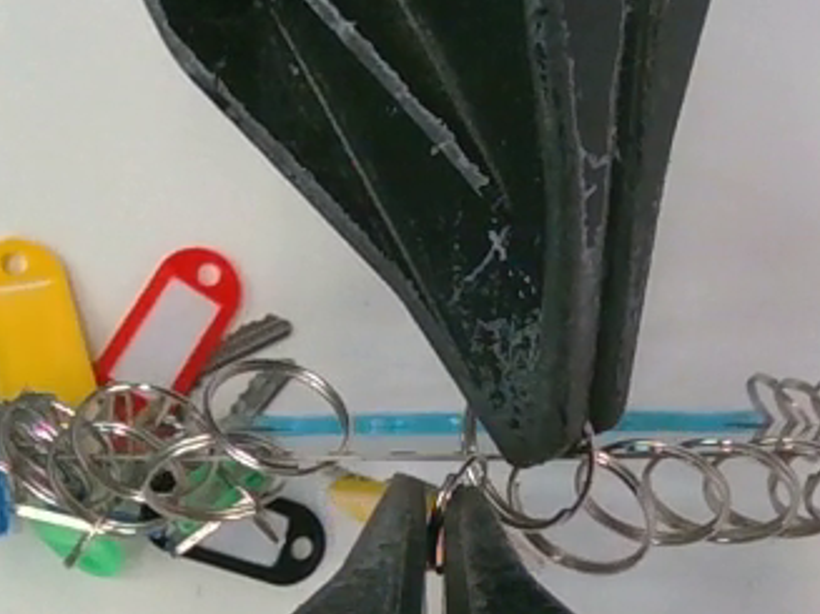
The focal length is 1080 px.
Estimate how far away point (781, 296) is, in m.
0.346
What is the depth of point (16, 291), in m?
0.260
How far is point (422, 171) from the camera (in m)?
0.133
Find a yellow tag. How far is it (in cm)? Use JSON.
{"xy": [18, 279], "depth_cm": 26.0}
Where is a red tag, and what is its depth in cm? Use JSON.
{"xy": [174, 329], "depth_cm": 27.4}
